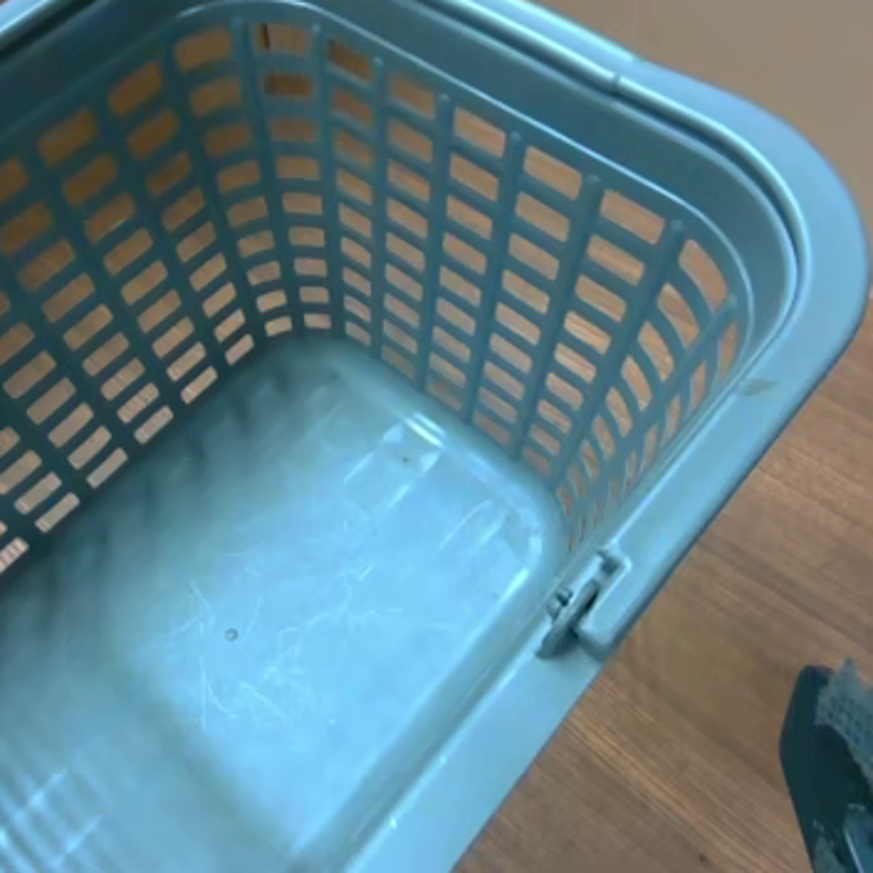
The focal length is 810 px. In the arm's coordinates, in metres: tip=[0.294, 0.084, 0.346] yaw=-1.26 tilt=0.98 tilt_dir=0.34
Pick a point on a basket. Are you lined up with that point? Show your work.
Basket: pixel (211, 394)
Spot straight below the gripper: (395, 789)
Gap right in the picture ≈ -0.120 m
Gap up in the picture ≈ 0.245 m
Picture right, in the arm's axes = (cos(yaw), sin(yaw)) = (cos(-1.26), sin(-1.26)) = (0.306, -0.952)
Picture up, in the arm's axes = (-sin(yaw), cos(yaw)) = (0.952, 0.306)
Move = gap right × picture right + gap up × picture up = -0.120 × (0.306, -0.952) + 0.245 × (0.952, 0.306) = (0.197, 0.189) m
Goal = tip + move = (0.294, 0.084) + (0.197, 0.189) = (0.491, 0.273) m
Length of the move = √(0.197² + 0.189²) = 0.273 m
Lined up (within 0.02 m)? 0.273 ≥ 0.02, so no
